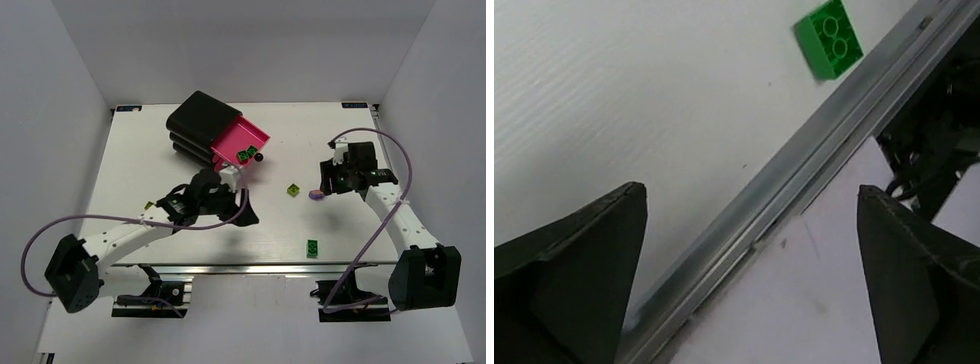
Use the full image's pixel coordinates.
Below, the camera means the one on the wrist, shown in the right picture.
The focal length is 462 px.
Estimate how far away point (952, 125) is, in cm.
41.5
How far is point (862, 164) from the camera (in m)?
0.361
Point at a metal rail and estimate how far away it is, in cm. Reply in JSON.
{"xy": [869, 86], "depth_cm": 36.3}
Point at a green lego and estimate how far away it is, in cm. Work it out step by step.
Position in the image: (828, 35)
Edges: (814, 10), (843, 72)
Size in the image = sqrt((843 - 814)**2 + (72 - 10)**2) = 68 px
Real size ~ 4.6 cm
Distance from the camera = focal length * real size / size in the image = 462 * 4.6 / 68 = 31.3 cm
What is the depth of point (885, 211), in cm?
11.5
